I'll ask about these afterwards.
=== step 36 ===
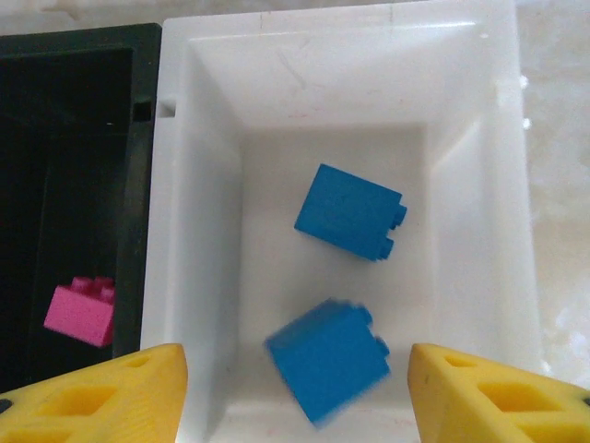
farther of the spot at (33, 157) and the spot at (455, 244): The spot at (33, 157)
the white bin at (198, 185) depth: 14 centimetres
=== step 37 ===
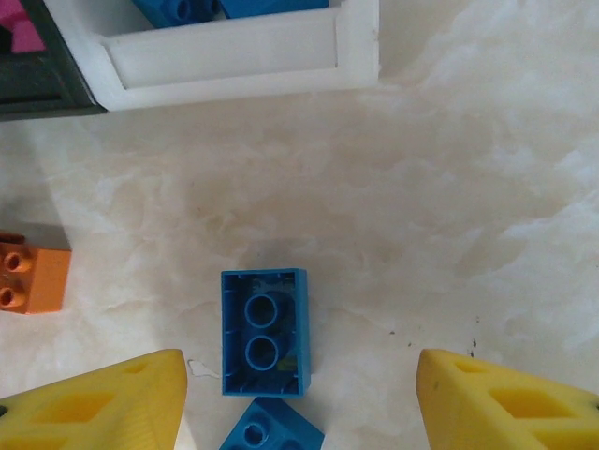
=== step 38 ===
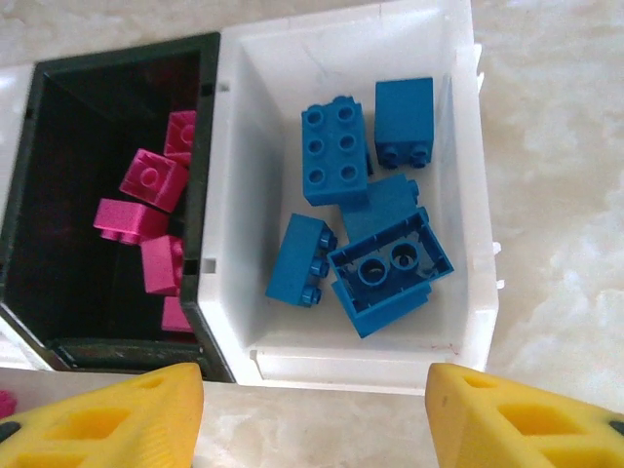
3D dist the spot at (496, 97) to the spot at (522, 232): 9 centimetres
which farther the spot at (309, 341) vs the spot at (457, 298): The spot at (309, 341)
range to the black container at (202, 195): 18 centimetres
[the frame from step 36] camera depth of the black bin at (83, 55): 14 centimetres
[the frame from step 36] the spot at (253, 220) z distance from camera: 19 centimetres
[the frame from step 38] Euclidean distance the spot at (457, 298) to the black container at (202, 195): 12 centimetres
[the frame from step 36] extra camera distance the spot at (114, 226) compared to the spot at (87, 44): 7 centimetres
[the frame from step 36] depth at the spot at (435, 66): 14 centimetres
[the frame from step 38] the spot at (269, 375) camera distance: 19 centimetres
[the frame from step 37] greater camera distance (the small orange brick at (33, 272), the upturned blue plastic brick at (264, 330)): The small orange brick
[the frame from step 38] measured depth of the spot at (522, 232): 22 centimetres
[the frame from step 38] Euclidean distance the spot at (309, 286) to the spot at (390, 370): 6 centimetres
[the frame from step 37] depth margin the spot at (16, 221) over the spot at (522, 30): 4 centimetres
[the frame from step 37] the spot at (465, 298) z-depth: 15 centimetres
